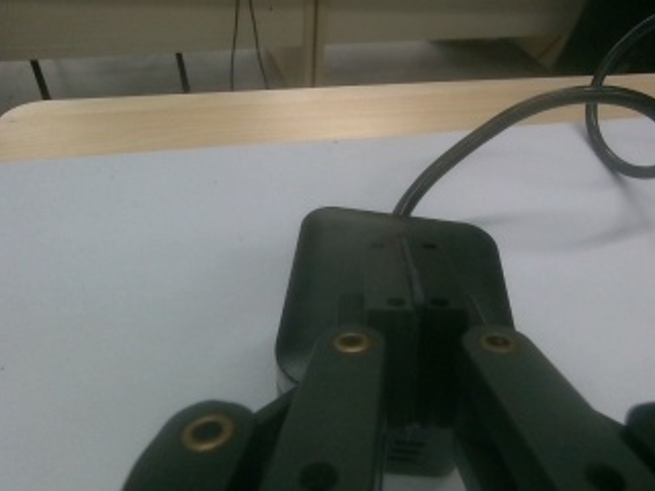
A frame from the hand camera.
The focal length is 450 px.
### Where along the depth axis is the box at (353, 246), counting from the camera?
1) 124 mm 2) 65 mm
1

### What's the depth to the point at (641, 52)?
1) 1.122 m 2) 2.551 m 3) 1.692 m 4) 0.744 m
1

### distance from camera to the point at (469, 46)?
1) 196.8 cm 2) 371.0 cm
1

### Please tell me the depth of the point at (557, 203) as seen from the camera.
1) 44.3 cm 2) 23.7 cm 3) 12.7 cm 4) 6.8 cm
2

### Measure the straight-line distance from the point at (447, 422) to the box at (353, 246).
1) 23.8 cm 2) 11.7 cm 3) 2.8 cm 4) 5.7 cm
4

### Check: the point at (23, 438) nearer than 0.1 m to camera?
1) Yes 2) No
2

